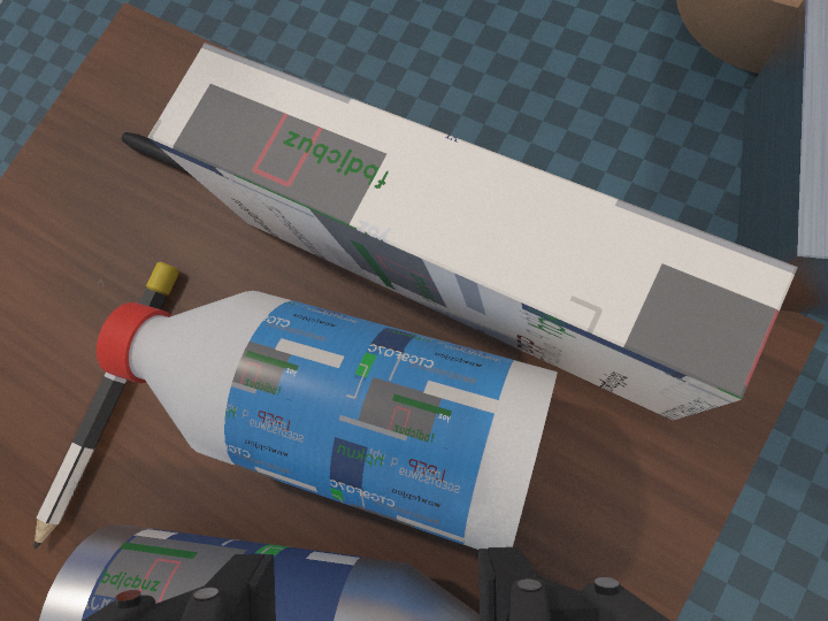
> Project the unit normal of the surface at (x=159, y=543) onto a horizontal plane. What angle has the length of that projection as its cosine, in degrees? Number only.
22
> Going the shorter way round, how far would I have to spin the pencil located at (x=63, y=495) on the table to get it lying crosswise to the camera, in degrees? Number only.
68
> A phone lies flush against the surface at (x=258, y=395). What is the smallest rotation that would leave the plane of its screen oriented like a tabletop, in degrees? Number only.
10
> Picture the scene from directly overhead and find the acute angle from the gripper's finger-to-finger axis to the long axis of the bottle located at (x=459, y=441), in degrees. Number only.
19
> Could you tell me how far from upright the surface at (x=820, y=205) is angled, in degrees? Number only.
90
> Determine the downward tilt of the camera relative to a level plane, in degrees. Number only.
73
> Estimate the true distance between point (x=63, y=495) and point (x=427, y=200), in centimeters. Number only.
20
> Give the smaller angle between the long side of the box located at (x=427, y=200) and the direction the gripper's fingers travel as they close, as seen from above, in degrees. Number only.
29
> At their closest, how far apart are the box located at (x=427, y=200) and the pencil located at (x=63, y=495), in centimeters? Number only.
4
